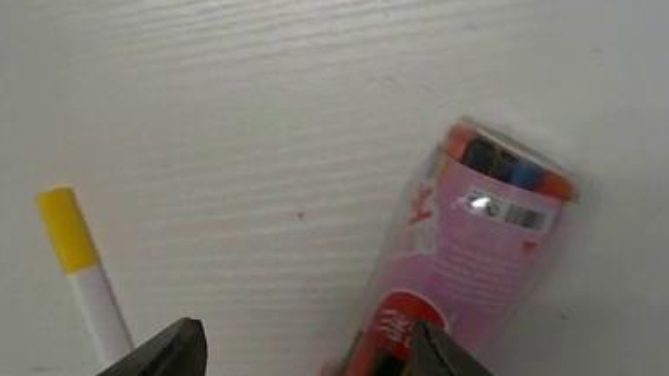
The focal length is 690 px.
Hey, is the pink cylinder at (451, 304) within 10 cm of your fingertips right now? Yes.
